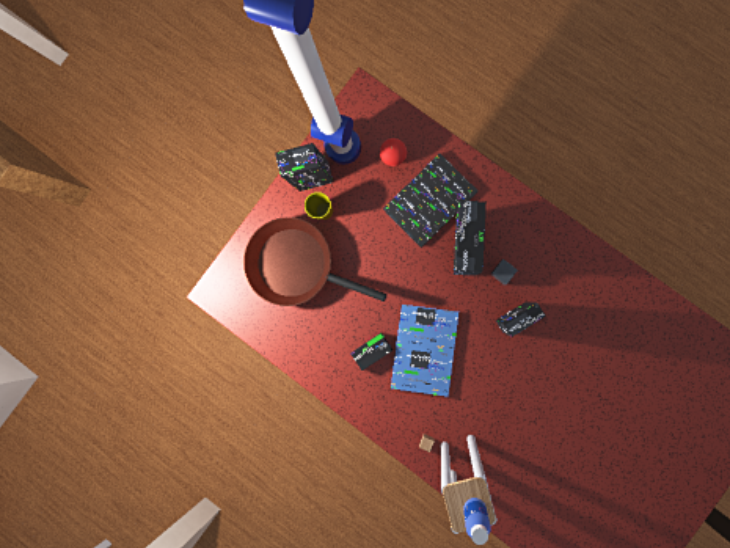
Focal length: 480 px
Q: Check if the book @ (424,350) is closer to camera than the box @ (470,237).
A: no
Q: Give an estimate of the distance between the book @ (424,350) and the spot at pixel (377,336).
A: Between the book @ (424,350) and the spot at pixel (377,336), the distance is 13 centimeters.
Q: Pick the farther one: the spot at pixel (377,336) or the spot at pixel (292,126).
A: Comparing the spot at pixel (377,336) with the spot at pixel (292,126), the object at greater depth is the spot at pixel (292,126).
